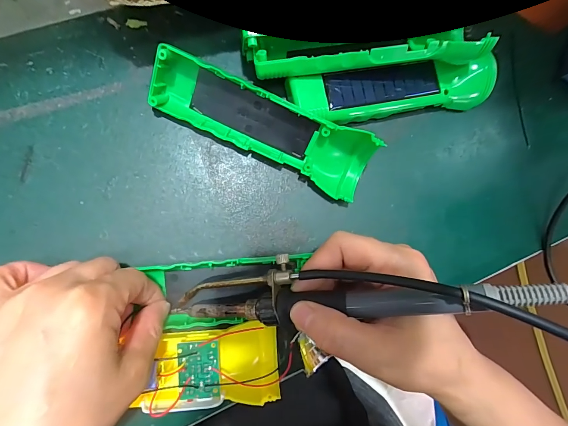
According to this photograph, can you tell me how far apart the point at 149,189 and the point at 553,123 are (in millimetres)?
355

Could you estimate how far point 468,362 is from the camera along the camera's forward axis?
0.172m

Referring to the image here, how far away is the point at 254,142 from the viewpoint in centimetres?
23.8

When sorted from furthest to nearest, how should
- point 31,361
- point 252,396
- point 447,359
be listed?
point 252,396, point 447,359, point 31,361

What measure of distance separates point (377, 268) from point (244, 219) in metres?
0.109

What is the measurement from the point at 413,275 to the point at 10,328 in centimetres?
19.1

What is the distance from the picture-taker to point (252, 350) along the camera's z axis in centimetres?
22.8

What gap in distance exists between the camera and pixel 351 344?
0.506 ft

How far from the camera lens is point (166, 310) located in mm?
209

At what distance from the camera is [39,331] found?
0.135 metres

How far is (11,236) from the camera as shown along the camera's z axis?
21.4cm

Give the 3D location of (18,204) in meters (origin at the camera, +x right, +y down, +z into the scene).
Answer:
(-0.182, -0.006, 0.215)

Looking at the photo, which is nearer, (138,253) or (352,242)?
(352,242)

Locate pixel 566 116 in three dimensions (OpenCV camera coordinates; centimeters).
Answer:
(25.9, -8.9, 28.8)

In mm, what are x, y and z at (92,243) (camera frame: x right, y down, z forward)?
(-134, 21, 221)

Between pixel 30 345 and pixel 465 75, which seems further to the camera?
pixel 465 75

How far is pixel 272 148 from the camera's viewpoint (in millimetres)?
240

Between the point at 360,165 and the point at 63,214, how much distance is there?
0.720 ft

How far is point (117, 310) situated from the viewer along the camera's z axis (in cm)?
15.6

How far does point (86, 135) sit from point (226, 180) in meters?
0.104

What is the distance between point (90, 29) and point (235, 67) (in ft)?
0.350

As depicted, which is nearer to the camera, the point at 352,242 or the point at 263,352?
the point at 352,242

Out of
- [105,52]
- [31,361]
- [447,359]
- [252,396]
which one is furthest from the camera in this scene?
[105,52]
